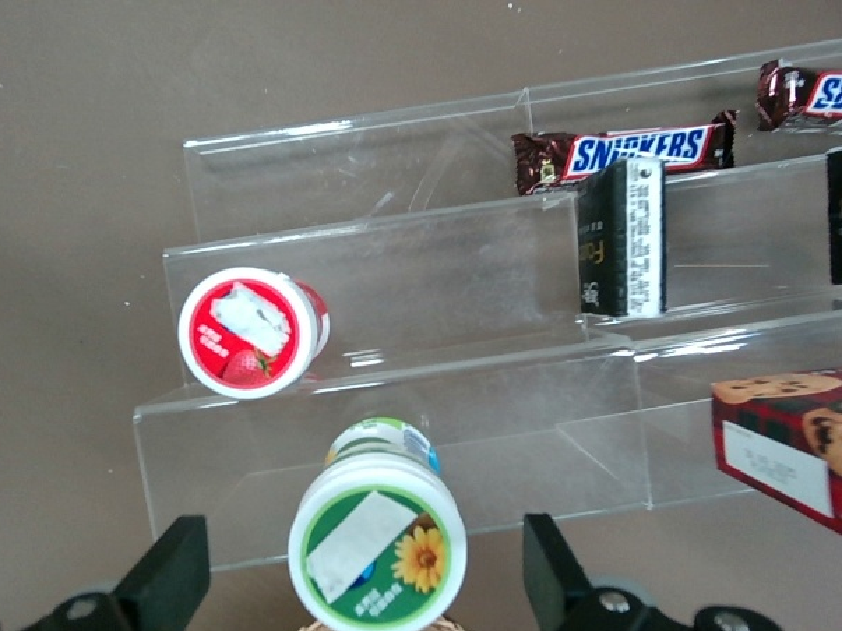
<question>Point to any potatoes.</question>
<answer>not in the image</answer>
<question>how far is the hand from the gum at pixel (377, 546) at the finger tips
Round it.</question>
<answer>1 cm</answer>
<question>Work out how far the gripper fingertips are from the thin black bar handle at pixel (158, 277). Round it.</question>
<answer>no thin black bar handle visible</answer>
